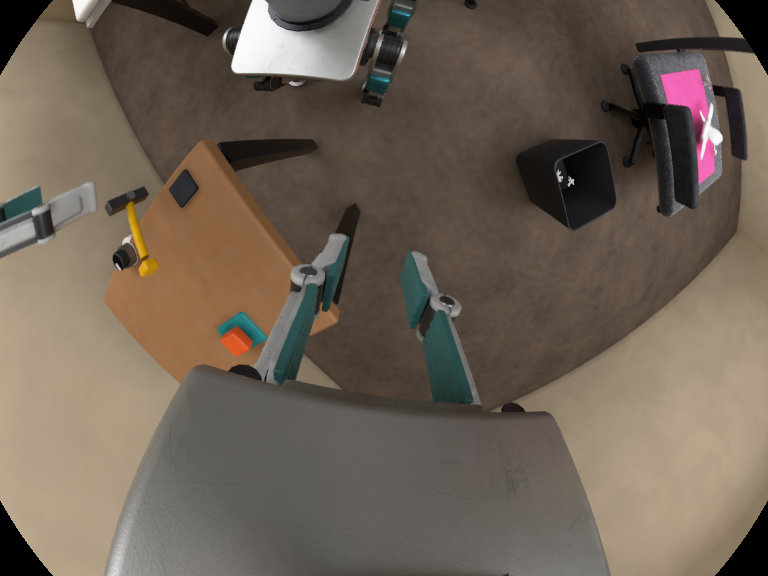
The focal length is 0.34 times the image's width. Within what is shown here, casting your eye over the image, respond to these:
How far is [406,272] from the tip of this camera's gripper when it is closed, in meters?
0.02

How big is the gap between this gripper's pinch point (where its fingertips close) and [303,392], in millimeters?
126

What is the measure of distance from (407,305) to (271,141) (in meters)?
0.63

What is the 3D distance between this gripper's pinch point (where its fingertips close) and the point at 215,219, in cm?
34.5

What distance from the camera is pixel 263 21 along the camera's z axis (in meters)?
0.33

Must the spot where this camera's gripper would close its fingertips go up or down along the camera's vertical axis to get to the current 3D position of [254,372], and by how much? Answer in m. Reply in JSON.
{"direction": "down", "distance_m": 0.031}

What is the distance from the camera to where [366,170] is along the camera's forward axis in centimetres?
104.4

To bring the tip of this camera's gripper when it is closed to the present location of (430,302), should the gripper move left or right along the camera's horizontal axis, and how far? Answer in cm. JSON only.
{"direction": "right", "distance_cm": 3.0}

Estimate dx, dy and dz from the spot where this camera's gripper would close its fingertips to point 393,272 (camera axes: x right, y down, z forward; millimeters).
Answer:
(53, -65, 1129)

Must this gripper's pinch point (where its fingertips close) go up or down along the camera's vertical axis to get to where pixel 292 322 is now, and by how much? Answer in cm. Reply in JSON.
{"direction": "down", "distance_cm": 2.4}

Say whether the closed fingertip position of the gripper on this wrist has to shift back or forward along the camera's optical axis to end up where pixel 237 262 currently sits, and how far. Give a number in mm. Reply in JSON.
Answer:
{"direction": "forward", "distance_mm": 232}

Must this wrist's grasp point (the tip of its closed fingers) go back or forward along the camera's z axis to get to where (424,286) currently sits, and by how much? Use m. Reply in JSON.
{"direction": "back", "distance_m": 0.029}

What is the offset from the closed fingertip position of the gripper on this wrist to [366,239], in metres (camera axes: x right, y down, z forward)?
(-0.075, -0.213, 1.037)

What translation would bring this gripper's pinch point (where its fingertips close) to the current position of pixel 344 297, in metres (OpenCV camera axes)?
(-0.201, 0.061, 1.200)

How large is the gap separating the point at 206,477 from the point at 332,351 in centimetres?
161.5

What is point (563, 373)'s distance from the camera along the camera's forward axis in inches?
71.52

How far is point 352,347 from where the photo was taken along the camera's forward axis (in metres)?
1.56

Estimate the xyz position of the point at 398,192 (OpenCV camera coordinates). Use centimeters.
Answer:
(6.3, -41.5, 109.7)

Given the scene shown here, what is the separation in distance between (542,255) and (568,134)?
666 mm

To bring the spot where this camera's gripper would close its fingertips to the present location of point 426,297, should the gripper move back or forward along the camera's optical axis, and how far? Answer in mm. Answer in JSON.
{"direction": "back", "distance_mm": 35}
